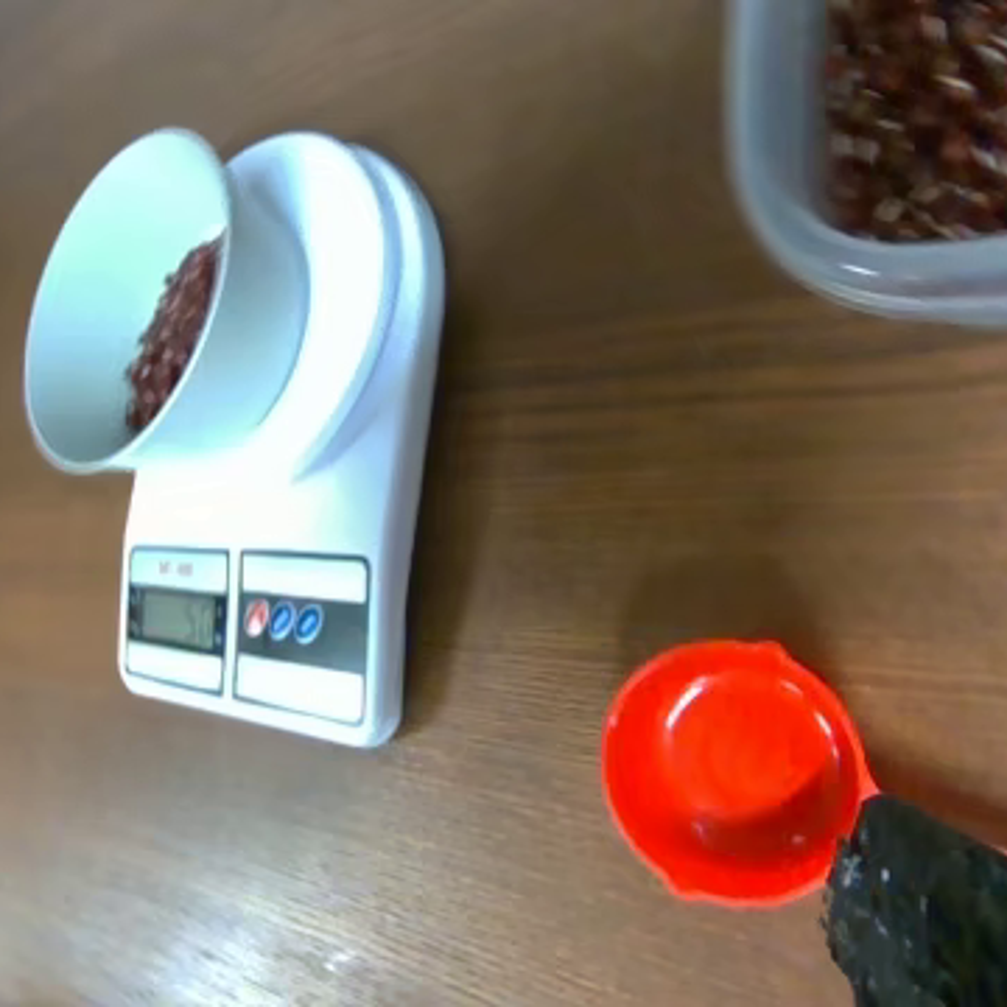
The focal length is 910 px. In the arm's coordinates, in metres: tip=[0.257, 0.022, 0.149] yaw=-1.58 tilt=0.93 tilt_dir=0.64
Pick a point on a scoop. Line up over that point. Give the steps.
Scoop: pixel (737, 767)
Spot straight below the gripper: (830, 789)
Offset right in the image ≈ -0.020 m
Offset up in the image ≈ 0.004 m
Image right, in the arm's axes = (cos(yaw), sin(yaw)) = (cos(-1.58), sin(-1.58)) = (-0.009, -1.000)
Image up, in the arm's axes = (-sin(yaw), cos(yaw)) = (1.000, -0.009)
Move = offset right · image right + offset up · image up = -0.020 · (-0.009, -1.000) + 0.004 · (1.000, -0.009) = (0.004, 0.020) m
New position = tip + move = (0.257, 0.022) + (0.004, 0.020) = (0.261, 0.042) m
Distance to move = √(0.004² + 0.020²) = 0.02040 m
Lined up to begin with (within 0.02 m)? 0.02040 ≥ 0.02, so no
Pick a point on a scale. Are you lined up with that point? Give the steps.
Scale: pixel (269, 530)
Spot straight below the gripper: (830, 789)
Offset right in the image ≈ -0.181 m
Offset up in the image ≈ 0.084 m
Image right, in the arm's axes = (cos(yaw), sin(yaw)) = (cos(-1.58), sin(-1.58)) = (-0.009, -1.000)
Image up, in the arm's axes = (-sin(yaw), cos(yaw)) = (1.000, -0.009)
Move = offset right · image right + offset up · image up = -0.181 · (-0.009, -1.000) + 0.084 · (1.000, -0.009) = (0.086, 0.180) m
New position = tip + move = (0.257, 0.022) + (0.086, 0.180) = (0.343, 0.202) m
Distance to move = √(0.086² + 0.180²) = 0.199 m
Lined up (within 0.02 m)? 0.199 ≥ 0.02, so no
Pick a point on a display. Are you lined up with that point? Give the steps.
Display: pixel (177, 613)
Spot straight below the gripper: (830, 789)
Offset right in the image ≈ -0.240 m
Offset up in the image ≈ 0.060 m
Image right, in the arm's axes = (cos(yaw), sin(yaw)) = (cos(-1.58), sin(-1.58)) = (-0.009, -1.000)
Image up, in the arm's axes = (-sin(yaw), cos(yaw)) = (1.000, -0.009)
Move = offset right · image right + offset up · image up = -0.240 · (-0.009, -1.000) + 0.060 · (1.000, -0.009) = (0.062, 0.239) m
New position = tip + move = (0.257, 0.022) + (0.062, 0.239) = (0.319, 0.261) m
Distance to move = √(0.062² + 0.239²) = 0.247 m
Lined up (within 0.02 m)? 0.247 ≥ 0.02, so no
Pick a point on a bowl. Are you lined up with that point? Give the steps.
Bowl: pixel (163, 205)
Spot straight below the gripper: (830, 789)
Offset right in the image ≈ -0.201 m
Offset up in the image ≈ 0.205 m
Image right, in the arm's axes = (cos(yaw), sin(yaw)) = (cos(-1.58), sin(-1.58)) = (-0.009, -1.000)
Image up, in the arm's axes = (-sin(yaw), cos(yaw)) = (1.000, -0.009)
Move = offset right · image right + offset up · image up = -0.201 · (-0.009, -1.000) + 0.205 · (1.000, -0.009) = (0.207, 0.199) m
New position = tip + move = (0.257, 0.022) + (0.207, 0.199) = (0.464, 0.221) m
Distance to move = √(0.207² + 0.199²) = 0.287 m
Lined up (within 0.02 m)? 0.287 ≥ 0.02, so no
